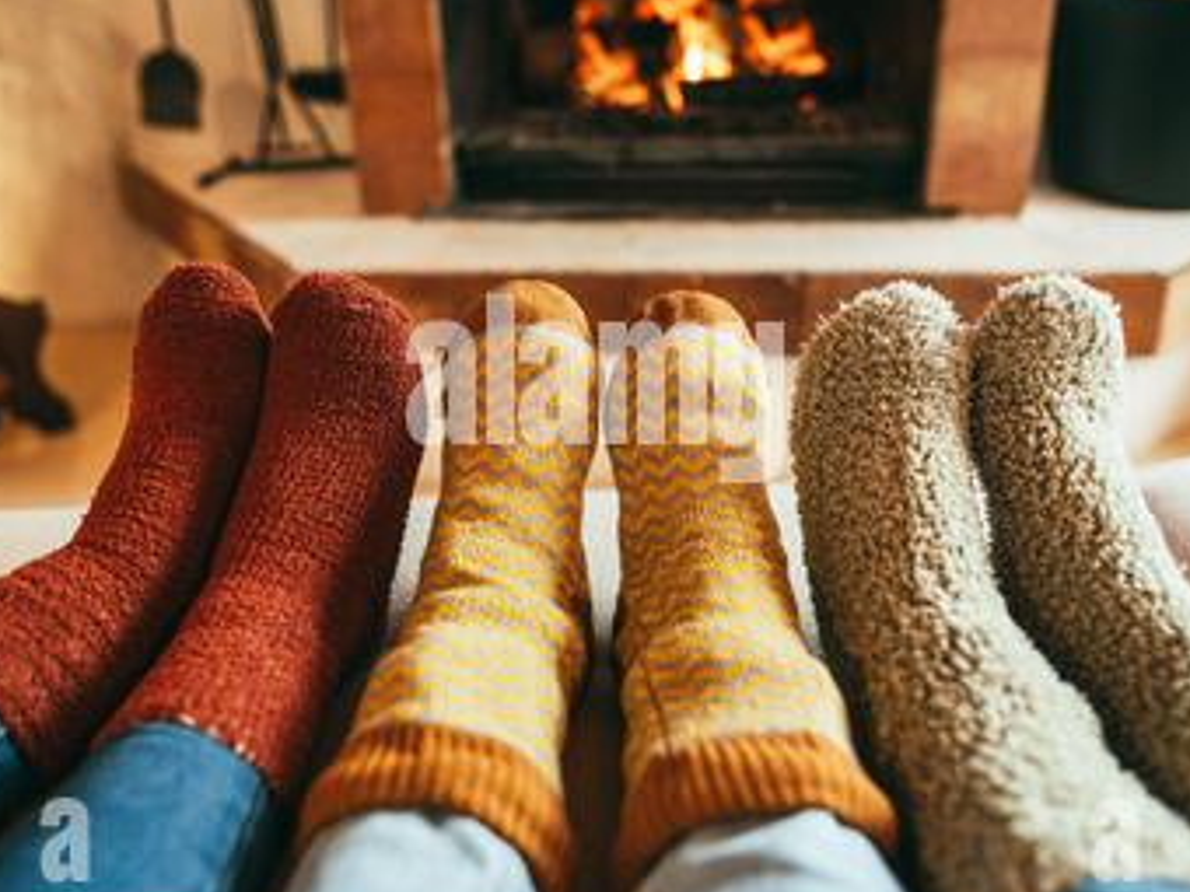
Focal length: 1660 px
From the yellow striped sock at (712, 606) to the spot at (337, 306) it is 0.31m.
The Euclidean distance from the red knitted sock at (299, 536) to the grey fuzzy sock at (953, 634) measures 0.31m.
The yellow striped sock at (712, 606) appears at a camera distance of 0.74m.
Behind the grey fuzzy sock at (953, 634), at a greater camera distance, sits the spot at (337, 306), by 0.25m.
The scene depth at the red knitted sock at (299, 536) is 0.80m.
The camera sees the spot at (1009, 463) at a depth of 0.80m.
